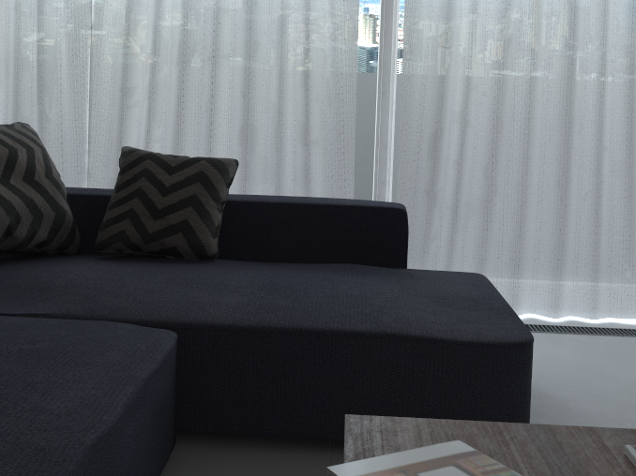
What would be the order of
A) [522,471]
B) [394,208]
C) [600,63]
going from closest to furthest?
[522,471], [394,208], [600,63]

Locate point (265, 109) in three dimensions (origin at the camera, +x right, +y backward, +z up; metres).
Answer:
(-0.22, -3.42, 0.54)

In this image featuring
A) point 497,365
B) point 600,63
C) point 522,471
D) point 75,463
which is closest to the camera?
point 522,471

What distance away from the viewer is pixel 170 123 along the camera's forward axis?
3.44 m

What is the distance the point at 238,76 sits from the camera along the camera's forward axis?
134 inches

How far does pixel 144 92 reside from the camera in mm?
3432

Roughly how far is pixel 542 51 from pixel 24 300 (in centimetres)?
221

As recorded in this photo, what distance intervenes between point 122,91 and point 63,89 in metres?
0.28

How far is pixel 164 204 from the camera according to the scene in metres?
2.65

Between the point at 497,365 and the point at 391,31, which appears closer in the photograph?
the point at 497,365

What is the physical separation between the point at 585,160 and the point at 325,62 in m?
1.14

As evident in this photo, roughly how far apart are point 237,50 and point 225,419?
1.82 metres

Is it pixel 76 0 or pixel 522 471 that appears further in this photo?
pixel 76 0

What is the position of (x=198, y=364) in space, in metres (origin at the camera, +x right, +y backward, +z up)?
(-0.28, -2.01, -0.30)

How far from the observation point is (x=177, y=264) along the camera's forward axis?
99.9 inches

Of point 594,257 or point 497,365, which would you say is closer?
point 497,365

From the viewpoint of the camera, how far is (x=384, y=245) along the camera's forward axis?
2.80 meters

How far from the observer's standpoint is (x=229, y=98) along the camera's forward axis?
11.3 feet

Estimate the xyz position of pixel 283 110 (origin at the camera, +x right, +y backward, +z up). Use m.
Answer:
(-0.14, -3.38, 0.53)

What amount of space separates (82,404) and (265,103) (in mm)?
2150

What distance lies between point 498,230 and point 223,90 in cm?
127

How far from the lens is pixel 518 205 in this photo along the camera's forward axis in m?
3.35

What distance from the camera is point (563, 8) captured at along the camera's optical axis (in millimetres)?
3221
